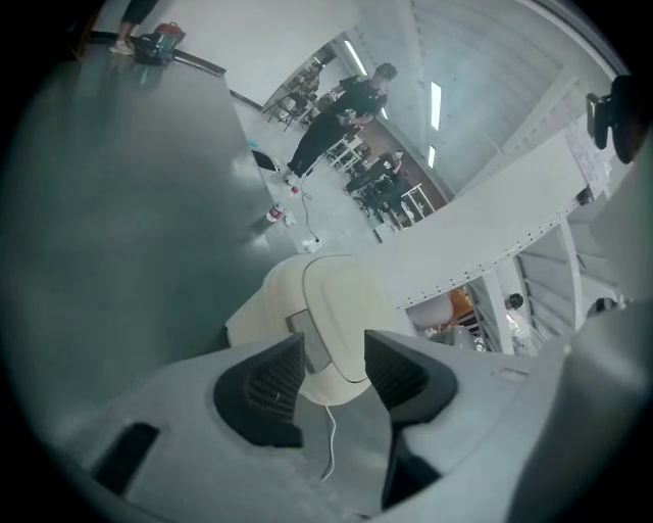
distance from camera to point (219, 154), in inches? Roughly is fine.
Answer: 26 in
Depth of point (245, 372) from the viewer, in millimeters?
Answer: 56 mm
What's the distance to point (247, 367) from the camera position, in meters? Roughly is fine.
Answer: 0.06 m
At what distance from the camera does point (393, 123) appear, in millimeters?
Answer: 3959 mm
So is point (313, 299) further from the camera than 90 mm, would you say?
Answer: yep
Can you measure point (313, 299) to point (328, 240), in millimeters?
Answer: 1625 mm
